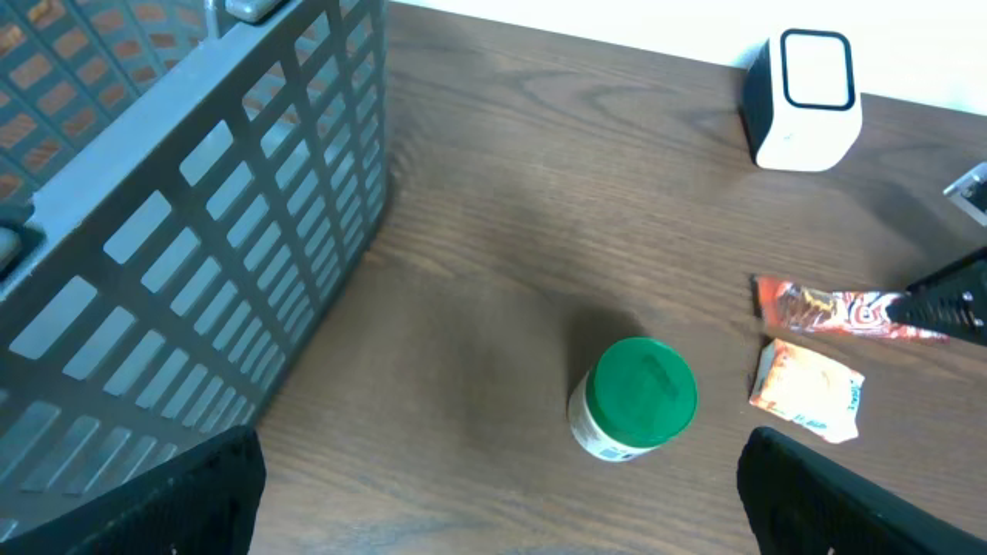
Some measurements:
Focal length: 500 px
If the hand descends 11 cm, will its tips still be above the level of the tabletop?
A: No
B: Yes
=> B
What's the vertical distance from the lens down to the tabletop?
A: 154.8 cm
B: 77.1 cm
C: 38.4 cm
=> C
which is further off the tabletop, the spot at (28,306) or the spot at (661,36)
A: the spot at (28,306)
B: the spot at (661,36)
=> A
